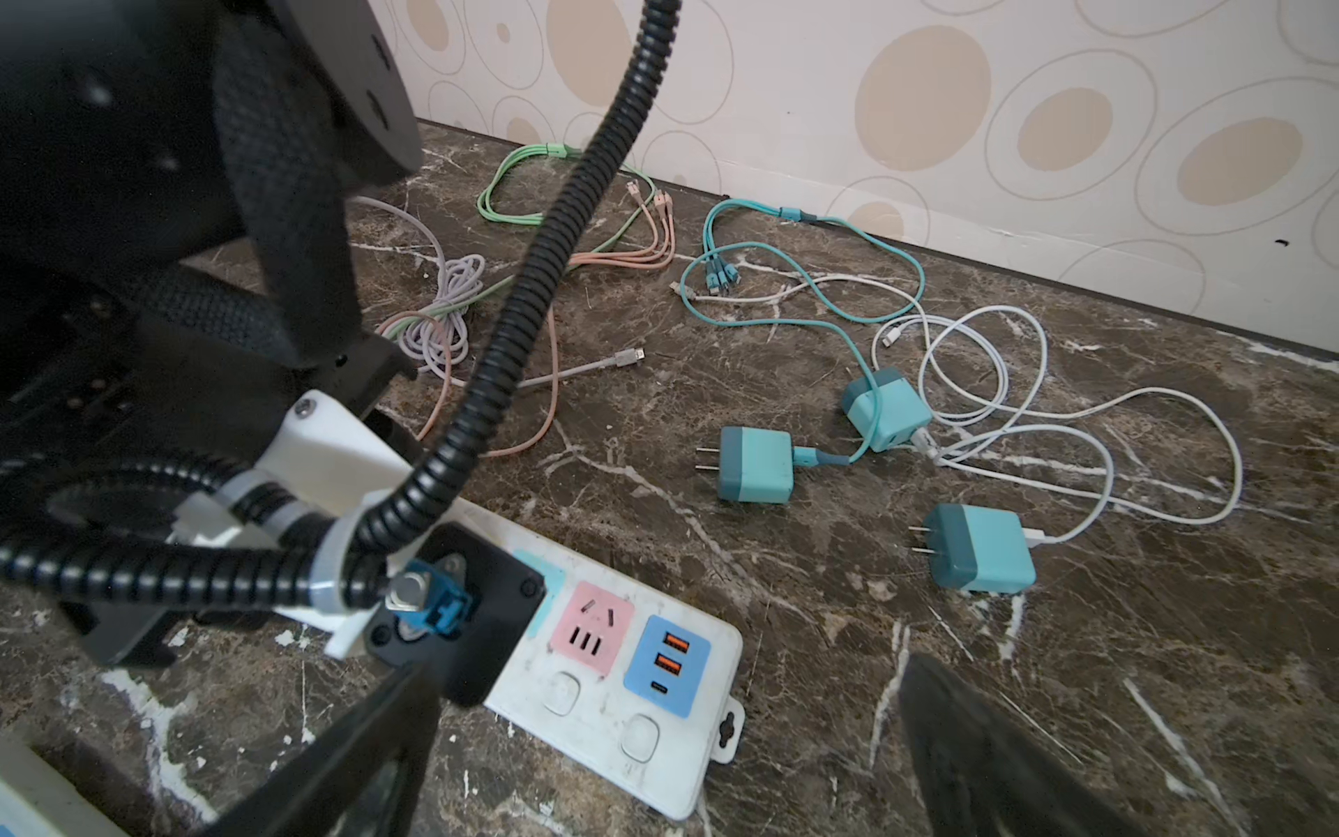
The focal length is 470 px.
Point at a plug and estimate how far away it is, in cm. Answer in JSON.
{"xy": [978, 538], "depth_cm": 26.2}
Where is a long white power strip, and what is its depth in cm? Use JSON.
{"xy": [616, 678], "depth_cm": 22.7}
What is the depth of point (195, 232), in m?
0.084
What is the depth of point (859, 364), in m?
0.369
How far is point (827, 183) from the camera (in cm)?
48.4
